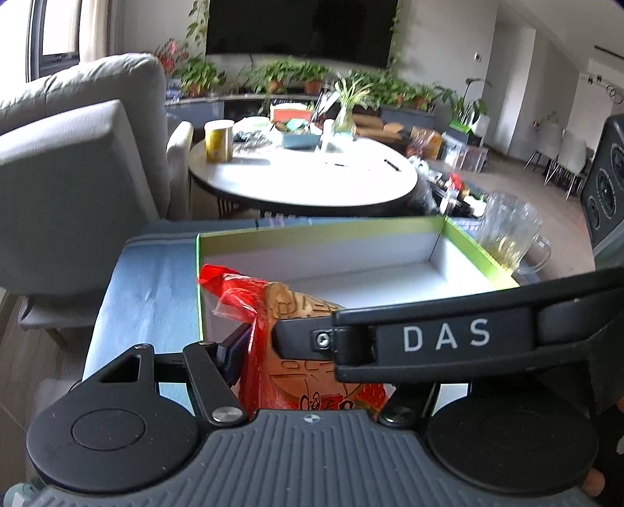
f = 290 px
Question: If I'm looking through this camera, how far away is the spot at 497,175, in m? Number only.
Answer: 2.6

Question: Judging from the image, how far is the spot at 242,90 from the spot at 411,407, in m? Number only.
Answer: 2.4

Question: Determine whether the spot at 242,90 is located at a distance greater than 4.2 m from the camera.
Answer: no

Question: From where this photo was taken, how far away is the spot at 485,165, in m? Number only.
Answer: 2.8

